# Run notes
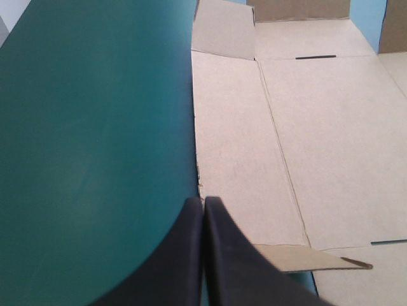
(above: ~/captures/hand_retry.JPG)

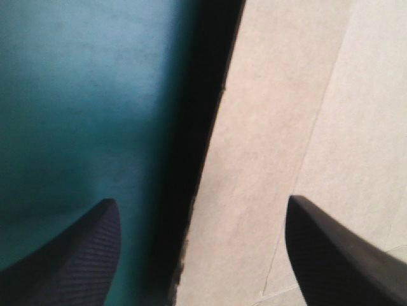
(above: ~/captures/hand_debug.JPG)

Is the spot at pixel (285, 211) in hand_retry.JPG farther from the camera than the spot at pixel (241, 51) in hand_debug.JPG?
yes
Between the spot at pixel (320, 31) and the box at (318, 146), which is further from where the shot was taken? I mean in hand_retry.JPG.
spot at pixel (320, 31)
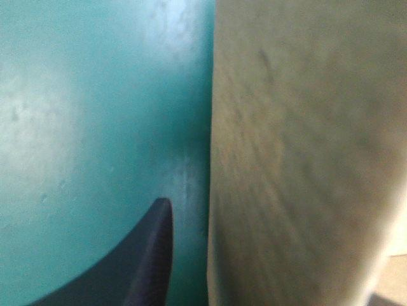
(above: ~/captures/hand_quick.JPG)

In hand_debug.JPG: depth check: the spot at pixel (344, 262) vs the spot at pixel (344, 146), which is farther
spot at pixel (344, 146)
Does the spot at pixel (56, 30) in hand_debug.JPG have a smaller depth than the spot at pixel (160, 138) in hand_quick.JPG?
yes
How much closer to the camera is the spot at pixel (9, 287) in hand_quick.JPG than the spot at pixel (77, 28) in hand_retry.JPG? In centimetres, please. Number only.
35.4
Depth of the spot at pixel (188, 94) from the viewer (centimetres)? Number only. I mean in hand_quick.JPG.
18.1
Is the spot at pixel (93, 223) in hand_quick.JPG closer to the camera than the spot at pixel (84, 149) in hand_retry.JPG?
yes
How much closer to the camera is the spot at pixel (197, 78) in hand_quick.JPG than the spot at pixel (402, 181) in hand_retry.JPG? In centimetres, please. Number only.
15.3
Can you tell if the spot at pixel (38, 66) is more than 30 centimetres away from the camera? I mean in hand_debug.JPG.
no
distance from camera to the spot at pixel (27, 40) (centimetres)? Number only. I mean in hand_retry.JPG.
53.3
